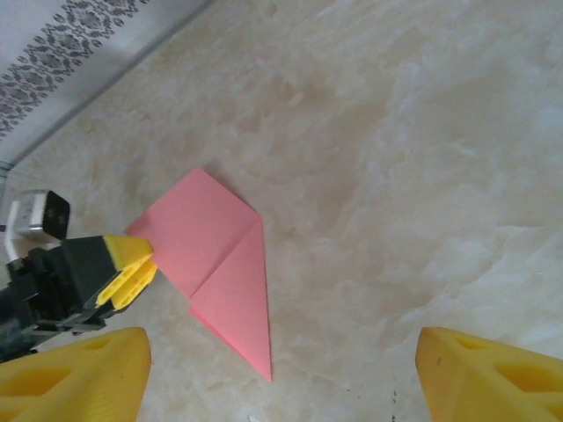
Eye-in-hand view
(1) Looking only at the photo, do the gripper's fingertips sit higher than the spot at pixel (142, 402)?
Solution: yes
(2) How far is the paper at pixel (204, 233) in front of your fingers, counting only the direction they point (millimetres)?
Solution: 229 millimetres
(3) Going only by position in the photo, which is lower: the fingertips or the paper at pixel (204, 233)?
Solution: the fingertips
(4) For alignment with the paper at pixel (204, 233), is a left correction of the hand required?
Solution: yes
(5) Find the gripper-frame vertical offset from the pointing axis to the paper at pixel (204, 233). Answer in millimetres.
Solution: 91 millimetres down
